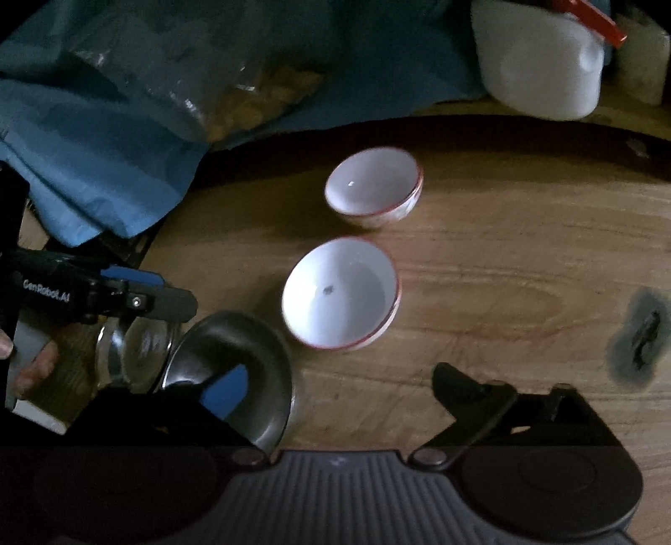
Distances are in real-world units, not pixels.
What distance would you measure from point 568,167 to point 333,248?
23.8cm

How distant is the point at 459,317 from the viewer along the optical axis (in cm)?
19.9

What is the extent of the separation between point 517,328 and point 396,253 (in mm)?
110

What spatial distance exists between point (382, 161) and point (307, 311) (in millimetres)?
150

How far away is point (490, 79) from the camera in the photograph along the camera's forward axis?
0.595ft

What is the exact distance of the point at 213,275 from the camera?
31.2 cm

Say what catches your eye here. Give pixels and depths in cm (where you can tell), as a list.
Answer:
- dark knot (637, 335)
- steel plate (134, 355): 29.2 cm
- blue cloth (105, 138): 27.0 cm
- steel bowl (269, 370)
- white container (541, 58)
- wooden table (504, 268): 20.3 cm

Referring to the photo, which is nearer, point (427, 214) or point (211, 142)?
point (427, 214)

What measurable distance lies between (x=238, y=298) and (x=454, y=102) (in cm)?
26.5

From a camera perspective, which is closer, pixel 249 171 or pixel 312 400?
pixel 312 400

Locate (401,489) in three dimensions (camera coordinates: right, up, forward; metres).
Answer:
(0.011, -0.035, 0.045)

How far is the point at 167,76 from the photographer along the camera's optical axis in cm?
21.5

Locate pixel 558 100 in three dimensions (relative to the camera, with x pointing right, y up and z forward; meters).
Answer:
(0.158, 0.138, 0.149)

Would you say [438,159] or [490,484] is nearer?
[490,484]

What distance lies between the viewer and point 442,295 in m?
0.21

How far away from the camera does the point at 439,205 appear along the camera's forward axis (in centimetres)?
25.0

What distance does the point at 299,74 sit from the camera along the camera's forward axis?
10.84 inches

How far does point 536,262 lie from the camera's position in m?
0.19
